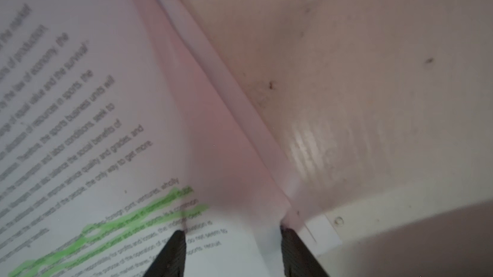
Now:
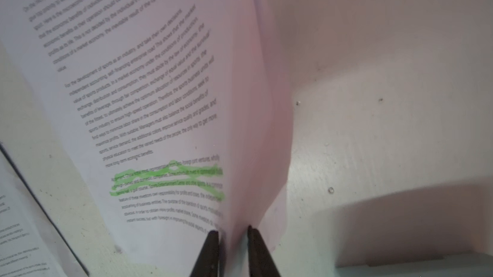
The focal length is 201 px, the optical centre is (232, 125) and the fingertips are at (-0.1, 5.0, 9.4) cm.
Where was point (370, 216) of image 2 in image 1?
[400, 249]
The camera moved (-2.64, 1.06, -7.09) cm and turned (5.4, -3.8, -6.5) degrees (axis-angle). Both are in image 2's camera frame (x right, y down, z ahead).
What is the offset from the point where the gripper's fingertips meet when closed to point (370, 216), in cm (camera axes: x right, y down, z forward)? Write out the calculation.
Same point in image 1: (400, 249)
Lens distortion: small
Corrected for the turn = (400, 249) rotated by (-5.4, 3.8, 6.5) degrees = (419, 308)
Parallax in y = 308 - 216 = 92 px
Pixels from centre = 308 - 125 = 183 px
Depth = (focal length * move down - pixels from centre * move ahead) / parallax = (201 * 1.06 - 183 * (-7.09)) / 92 = (213.06 - (-1297.47)) / 92 = 1510.53 / 92 = 16.4 cm
Right of the camera ≈ 11.3 cm
Down from the camera ≈ 6.9 cm
Offset = (right, down, depth) - fingertips = (11.3, 6.9, 16.4) - (-0.1, 5.0, 9.4) = (11.4, 1.9, 7.0) cm
Between the fingers? no
